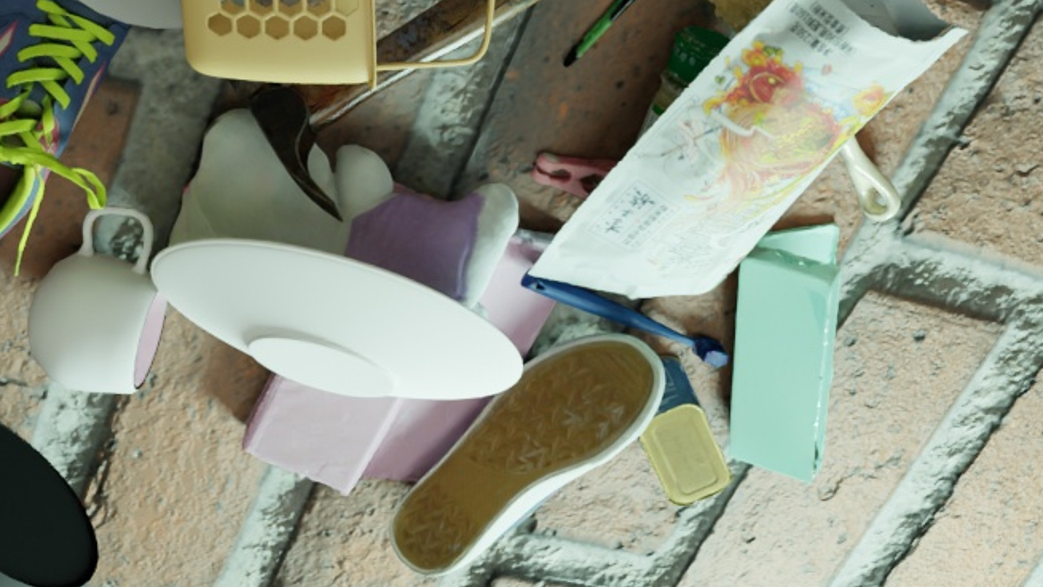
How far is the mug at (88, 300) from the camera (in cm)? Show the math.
Endpoints: (96, 208), (96, 393)
True size: about 11.7 cm
Size in pixels = 393 - 208 = 185 px
Focal length: about 1460 px
Depth = focal length * true size / size in pixels = 1460 * 11.7 / 185 = 92.3 cm
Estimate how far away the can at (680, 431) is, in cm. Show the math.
Endpoints: (662, 357), (723, 489)
True size: about 10.5 cm
Size in pixels = sqrt((723 - 662)^2 + (489 - 357)^2) = 145 px
Depth = focal length * true size / size in pixels = 1460 * 10.5 / 145 = 105.7 cm
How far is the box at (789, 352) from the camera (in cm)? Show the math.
Endpoints: (792, 227), (776, 473)
True size: about 17.7 cm
Size in pixels = sqrt((792 - 776)^2 + (473 - 227)^2) = 247 px
Depth = focal length * true size / size in pixels = 1460 * 17.7 / 247 = 104.6 cm
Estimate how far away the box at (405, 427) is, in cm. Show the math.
Endpoints: (466, 197), (311, 481)
True size: about 22.1 cm
Size in pixels = sqrt((466 - 311)^2 + (481 - 197)^2) = 324 px
Depth = focal length * true size / size in pixels = 1460 * 22.1 / 324 = 99.6 cm
